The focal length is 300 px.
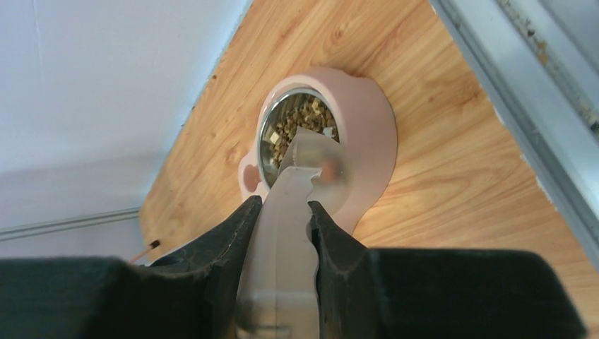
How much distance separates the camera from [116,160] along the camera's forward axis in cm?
74.7

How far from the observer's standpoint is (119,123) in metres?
0.618

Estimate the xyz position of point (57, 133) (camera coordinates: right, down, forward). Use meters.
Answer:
(-0.464, -0.066, 0.582)

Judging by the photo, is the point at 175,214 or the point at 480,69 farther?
the point at 175,214

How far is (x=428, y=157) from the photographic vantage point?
9.81 inches

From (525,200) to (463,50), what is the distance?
4.54 inches

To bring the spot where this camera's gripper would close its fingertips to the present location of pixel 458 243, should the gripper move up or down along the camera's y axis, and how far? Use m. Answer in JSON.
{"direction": "down", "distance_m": 0.041}

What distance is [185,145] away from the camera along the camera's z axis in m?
0.665

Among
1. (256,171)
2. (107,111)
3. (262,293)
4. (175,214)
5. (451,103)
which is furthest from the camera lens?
(175,214)

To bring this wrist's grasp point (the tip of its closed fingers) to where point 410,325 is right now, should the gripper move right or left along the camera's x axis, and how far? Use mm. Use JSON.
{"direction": "right", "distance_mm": 17}

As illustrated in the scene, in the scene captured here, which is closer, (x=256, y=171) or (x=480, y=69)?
(x=480, y=69)

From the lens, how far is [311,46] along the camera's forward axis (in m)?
0.341

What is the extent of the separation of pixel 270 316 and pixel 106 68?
532 mm

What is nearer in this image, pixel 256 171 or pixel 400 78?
pixel 400 78

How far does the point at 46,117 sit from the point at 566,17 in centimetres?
70.3

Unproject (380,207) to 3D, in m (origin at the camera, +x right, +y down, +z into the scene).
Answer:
(0.080, 0.038, 0.289)

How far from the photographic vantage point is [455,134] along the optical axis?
0.232 m

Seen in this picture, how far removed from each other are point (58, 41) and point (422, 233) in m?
0.513

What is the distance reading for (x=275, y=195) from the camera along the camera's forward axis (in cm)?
14.2

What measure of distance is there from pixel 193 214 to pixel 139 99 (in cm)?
25.9

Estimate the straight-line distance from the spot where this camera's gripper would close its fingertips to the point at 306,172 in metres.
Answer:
0.028

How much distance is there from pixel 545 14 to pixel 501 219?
0.454 feet

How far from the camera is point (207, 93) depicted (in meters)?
0.555

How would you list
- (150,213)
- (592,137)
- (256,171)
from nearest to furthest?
1. (592,137)
2. (256,171)
3. (150,213)

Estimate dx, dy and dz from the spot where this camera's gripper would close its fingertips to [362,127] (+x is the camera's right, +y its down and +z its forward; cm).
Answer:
(6.1, -5.2, 10.4)

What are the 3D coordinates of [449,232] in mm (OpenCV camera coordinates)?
(122, 51, 241)

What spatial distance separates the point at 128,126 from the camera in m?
0.638
